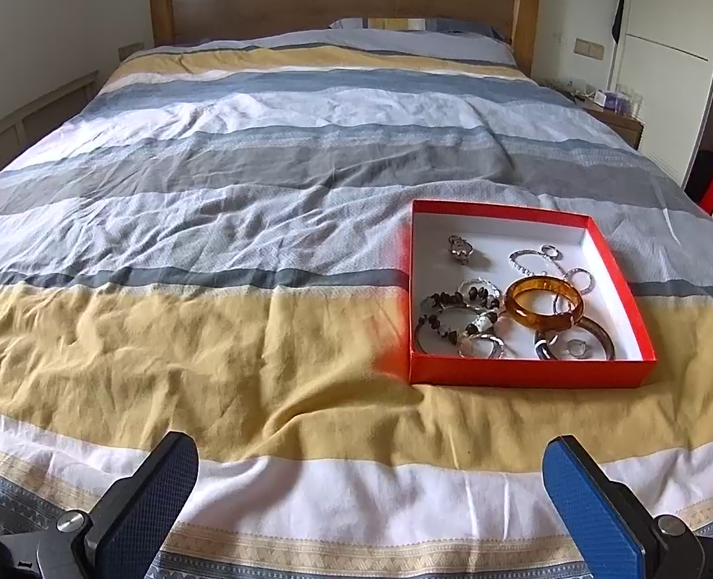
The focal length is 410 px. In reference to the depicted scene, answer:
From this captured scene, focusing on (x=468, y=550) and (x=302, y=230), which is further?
(x=302, y=230)

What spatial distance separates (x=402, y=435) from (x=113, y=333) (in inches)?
10.47

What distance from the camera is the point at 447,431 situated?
0.258 metres

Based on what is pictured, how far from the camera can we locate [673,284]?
35.9 centimetres

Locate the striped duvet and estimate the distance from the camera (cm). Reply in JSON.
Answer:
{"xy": [244, 344], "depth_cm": 31.9}

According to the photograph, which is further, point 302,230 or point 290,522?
point 302,230

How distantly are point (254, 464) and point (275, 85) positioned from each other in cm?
109.0

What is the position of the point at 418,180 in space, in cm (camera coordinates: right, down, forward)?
(8.1, -14.6, 52.6)

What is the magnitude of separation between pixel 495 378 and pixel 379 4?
6.074ft

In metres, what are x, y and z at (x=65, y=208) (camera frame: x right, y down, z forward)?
(-0.458, -0.136, 0.513)

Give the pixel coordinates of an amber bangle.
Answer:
(544, 300)

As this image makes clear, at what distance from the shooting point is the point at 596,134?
29.75 inches

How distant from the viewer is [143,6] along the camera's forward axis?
1.522 metres

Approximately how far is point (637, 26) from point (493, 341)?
81.66 inches

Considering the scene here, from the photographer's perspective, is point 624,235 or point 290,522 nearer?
point 290,522

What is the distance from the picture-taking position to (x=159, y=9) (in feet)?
4.934

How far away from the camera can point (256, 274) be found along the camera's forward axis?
38.6 cm

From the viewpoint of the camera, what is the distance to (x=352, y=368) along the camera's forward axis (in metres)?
0.293

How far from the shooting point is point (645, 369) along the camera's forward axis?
261 mm

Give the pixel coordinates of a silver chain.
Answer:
(535,260)
